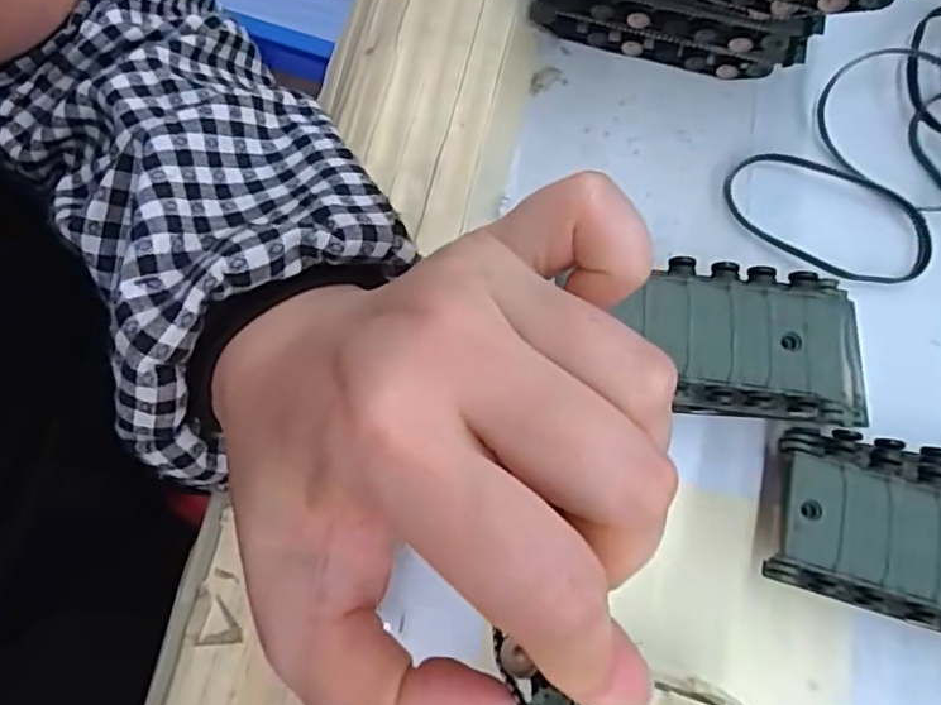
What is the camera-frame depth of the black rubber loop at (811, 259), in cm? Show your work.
Edge pixels: (726, 173), (931, 262)
Real size across the view ≈ 8.0 cm
Size in pixels = √((931 − 726)² + (262 − 173)²) = 223 px
Focal length ≈ 710 px
Distance = focal length × real size ÷ size in pixels = 710 × 8.0 ÷ 223 = 25.5 cm
